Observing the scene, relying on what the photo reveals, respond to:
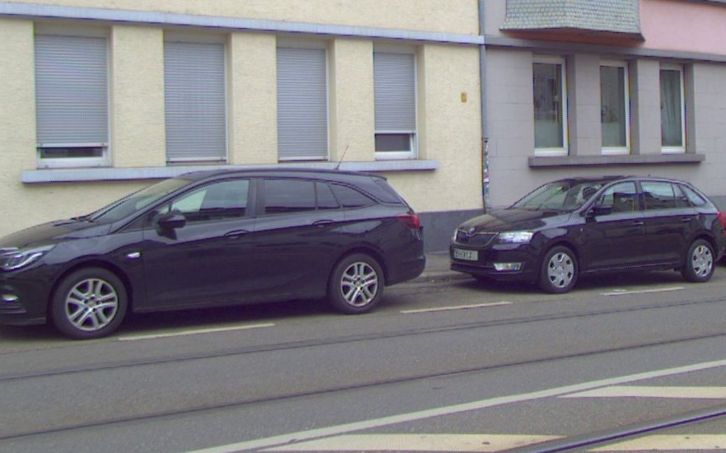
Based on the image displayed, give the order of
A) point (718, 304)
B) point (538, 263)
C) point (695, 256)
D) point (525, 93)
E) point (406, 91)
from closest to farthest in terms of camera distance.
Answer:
point (718, 304), point (538, 263), point (695, 256), point (406, 91), point (525, 93)

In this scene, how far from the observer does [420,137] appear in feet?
44.8

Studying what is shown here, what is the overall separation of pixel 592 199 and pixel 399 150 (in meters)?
4.18

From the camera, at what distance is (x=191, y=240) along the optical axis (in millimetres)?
7740

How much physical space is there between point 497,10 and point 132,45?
653 cm

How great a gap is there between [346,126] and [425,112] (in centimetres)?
156

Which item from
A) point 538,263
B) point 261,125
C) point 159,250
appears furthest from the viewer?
point 261,125

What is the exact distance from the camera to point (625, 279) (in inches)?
425

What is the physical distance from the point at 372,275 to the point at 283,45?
5.16 meters

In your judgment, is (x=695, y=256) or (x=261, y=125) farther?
(x=261, y=125)

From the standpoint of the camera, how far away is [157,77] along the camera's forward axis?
37.3 feet

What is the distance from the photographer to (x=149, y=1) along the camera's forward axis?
441 inches

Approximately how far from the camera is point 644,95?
53.1 ft

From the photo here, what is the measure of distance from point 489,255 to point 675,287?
2.33 meters

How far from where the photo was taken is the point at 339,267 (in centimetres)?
845

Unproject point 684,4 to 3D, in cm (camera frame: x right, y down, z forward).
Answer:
(681, -451, 1664)

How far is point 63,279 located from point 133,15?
16.5 ft

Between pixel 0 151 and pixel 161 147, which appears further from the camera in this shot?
pixel 161 147

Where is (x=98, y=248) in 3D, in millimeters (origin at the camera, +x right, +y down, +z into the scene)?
(-2343, 175, 7328)

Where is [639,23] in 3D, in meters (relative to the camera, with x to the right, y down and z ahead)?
(5.63, -3.96, 16.01)

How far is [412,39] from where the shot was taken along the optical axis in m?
13.6

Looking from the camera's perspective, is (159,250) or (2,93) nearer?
(159,250)

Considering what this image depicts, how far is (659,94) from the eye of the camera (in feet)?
56.6
